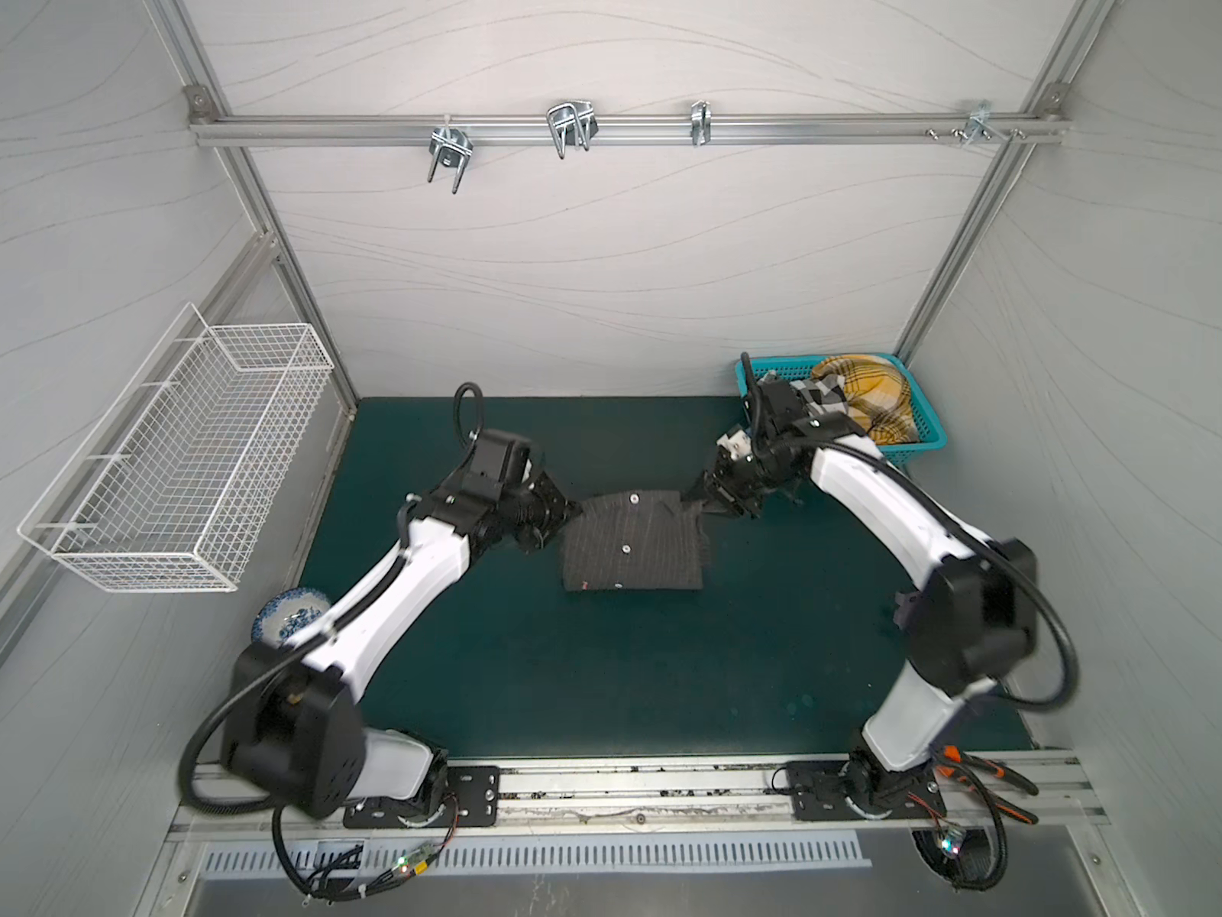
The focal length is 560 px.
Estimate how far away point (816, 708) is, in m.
0.830
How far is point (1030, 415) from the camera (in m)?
0.858
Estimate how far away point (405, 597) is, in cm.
49.8
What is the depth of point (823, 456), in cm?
61.2
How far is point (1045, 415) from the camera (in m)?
0.833
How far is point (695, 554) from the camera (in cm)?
88.5
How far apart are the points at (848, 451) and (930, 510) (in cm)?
10.1
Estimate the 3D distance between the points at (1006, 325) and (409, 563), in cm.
98.0
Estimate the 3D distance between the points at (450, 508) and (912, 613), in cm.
46.2
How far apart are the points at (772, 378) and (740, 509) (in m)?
0.497
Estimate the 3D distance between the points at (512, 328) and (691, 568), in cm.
59.1
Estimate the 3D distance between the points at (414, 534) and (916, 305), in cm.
105.2
